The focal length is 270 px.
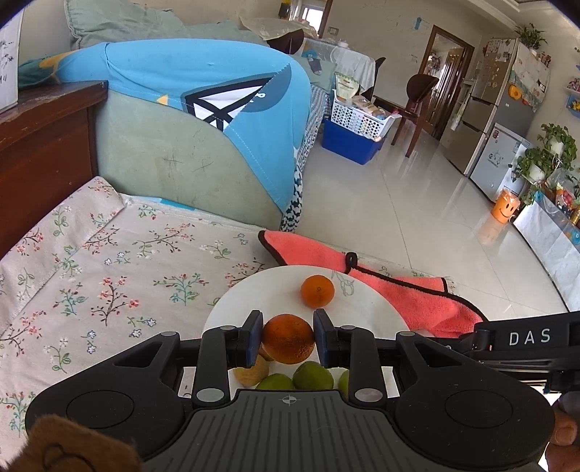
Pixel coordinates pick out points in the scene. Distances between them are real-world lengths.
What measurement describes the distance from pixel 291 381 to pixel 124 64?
0.42 m

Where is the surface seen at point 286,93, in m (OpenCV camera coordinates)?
(-0.004, -0.181, 0.276)

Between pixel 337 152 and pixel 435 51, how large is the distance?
3.99 meters

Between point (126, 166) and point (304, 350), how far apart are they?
1.246ft

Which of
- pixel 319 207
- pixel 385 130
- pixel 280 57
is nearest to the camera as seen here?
pixel 280 57

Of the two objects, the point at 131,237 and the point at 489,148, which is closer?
the point at 131,237

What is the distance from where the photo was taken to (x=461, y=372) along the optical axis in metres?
0.06

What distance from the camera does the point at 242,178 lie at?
343 millimetres

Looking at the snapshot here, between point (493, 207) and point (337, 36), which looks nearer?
point (493, 207)

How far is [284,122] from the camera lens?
29.6cm

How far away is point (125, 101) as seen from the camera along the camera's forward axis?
282 mm

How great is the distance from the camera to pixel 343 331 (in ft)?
0.35

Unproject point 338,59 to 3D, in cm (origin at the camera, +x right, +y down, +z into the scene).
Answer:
(39.7, -159.3, 181.4)

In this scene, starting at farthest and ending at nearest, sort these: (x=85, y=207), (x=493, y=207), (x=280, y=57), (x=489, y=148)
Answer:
1. (x=489, y=148)
2. (x=493, y=207)
3. (x=85, y=207)
4. (x=280, y=57)

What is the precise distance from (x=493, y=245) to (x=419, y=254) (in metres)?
0.81

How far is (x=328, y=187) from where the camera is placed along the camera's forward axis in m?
1.27

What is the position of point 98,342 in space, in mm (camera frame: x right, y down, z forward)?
(-172, 82, 187)

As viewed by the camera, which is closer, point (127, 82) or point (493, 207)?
point (127, 82)

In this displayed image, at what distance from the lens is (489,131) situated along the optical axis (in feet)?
6.77

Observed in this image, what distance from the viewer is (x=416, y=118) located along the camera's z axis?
1922 millimetres

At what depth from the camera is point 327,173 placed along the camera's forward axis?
141.0 cm

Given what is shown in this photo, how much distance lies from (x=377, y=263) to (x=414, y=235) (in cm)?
89.3

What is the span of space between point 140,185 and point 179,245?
14.2 centimetres
